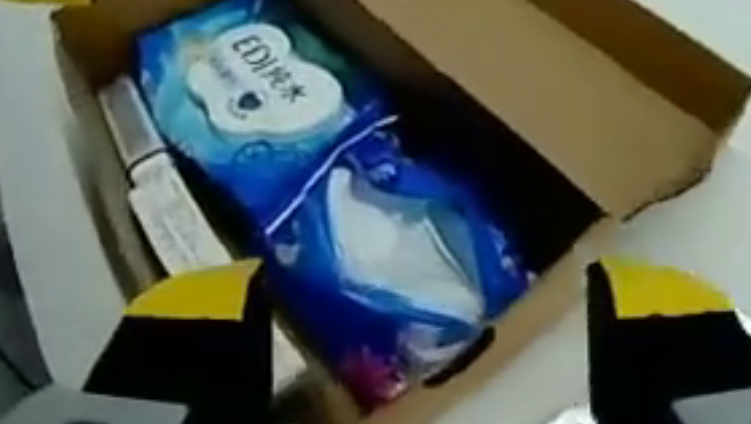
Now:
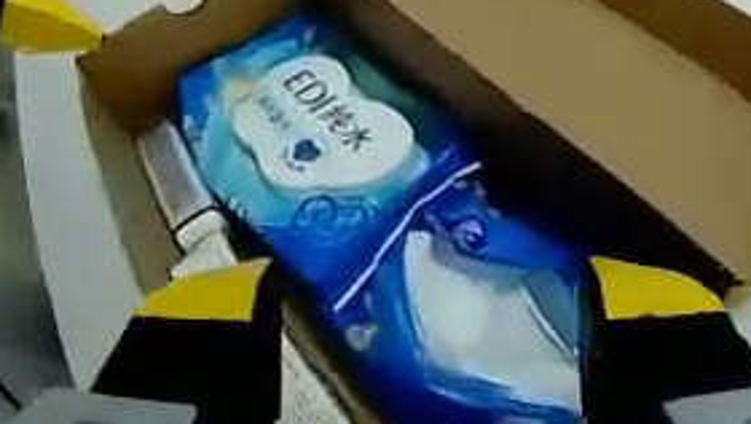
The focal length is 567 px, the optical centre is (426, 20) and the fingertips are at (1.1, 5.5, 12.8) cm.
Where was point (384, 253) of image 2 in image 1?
[311, 187]
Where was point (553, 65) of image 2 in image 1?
[466, 39]
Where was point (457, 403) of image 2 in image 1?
[365, 307]
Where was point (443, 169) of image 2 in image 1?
[365, 119]
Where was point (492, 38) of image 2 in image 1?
[418, 15]
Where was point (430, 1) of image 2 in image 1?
out of view
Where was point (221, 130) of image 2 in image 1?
[175, 84]
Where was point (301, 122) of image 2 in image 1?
[246, 78]
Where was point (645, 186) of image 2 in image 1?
[539, 141]
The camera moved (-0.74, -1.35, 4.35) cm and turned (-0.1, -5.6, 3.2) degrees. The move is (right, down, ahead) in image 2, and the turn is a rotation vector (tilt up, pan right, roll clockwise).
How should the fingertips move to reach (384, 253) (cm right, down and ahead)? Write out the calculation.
Same point in image 1: (311, 187)
Lens distortion: too large to triangulate
Depth by eye: about 21.0 cm
Right of the camera: about -1.7 cm
Down from the camera: about 9.2 cm
Offset = (right, down, depth) - fingertips = (-1.7, 9.2, 21.0) - (1.1, 5.5, 12.8) = (-2.8, 3.7, 8.2) cm
Between the fingers? no
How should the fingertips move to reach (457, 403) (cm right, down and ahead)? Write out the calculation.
Same point in image 1: (365, 307)
Lens distortion: too large to triangulate
Depth by eye: about 15.4 cm
Right of the camera: about 1.0 cm
Down from the camera: about 12.5 cm
Offset = (right, down, depth) - fingertips = (1.0, 12.5, 15.4) - (1.1, 5.5, 12.8) = (-0.1, 7.0, 2.6) cm
Between the fingers? no
